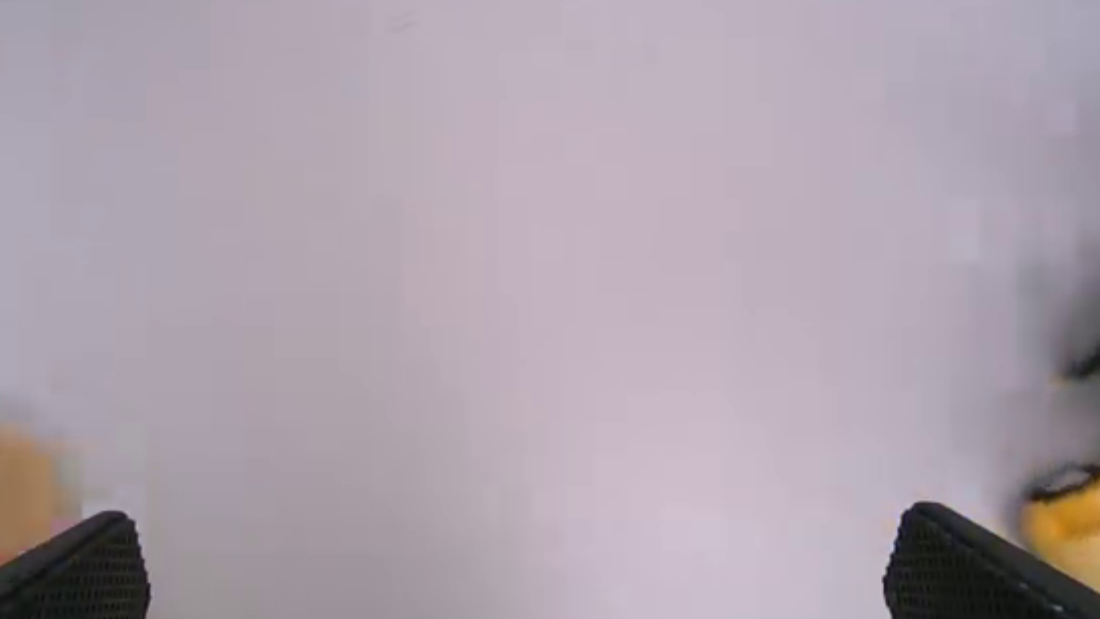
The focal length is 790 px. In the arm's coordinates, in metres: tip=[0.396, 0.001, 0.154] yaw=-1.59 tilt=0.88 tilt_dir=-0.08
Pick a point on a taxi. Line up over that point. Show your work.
Taxi: pixel (1084, 529)
Going straight down, the gripper lands at: (482, 595)
Gap right in the picture ~ 0.209 m
Gap up in the picture ~ 0.019 m
Picture right, in the arm's axes = (cos(yaw), sin(yaw)) = (cos(-1.59), sin(-1.59)) = (-0.019, -1.000)
Picture up, in the arm's axes = (-sin(yaw), cos(yaw)) = (1.000, -0.019)
Move = gap right * picture right + gap up * picture up = 0.209 * (-0.019, -1.000) + 0.019 * (1.000, -0.019) = (0.015, -0.209) m
New position = tip + move = (0.396, 0.001) + (0.015, -0.209) = (0.411, -0.208) m
Length of the move = sqrt(0.015**2 + (-0.209)**2) = 0.210 m
Lined up already (within 0.02 m)? 0.210 >= 0.02, so no
